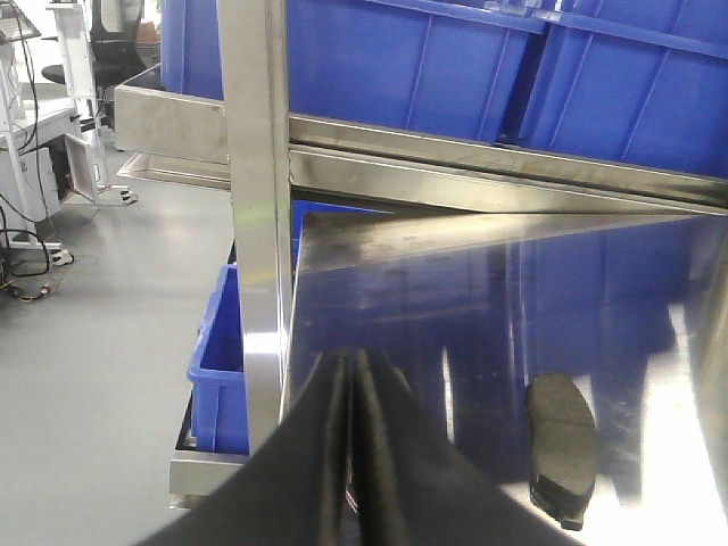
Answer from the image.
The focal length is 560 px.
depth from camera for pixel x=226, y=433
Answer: The camera is 87.0 cm from pixel x=226, y=433.
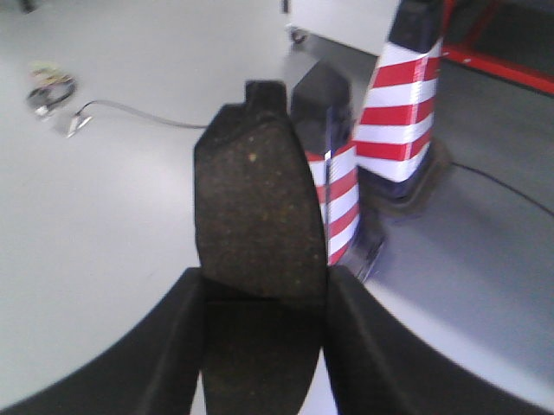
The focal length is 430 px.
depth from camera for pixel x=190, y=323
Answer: The camera is 10.8 cm from pixel x=190, y=323.
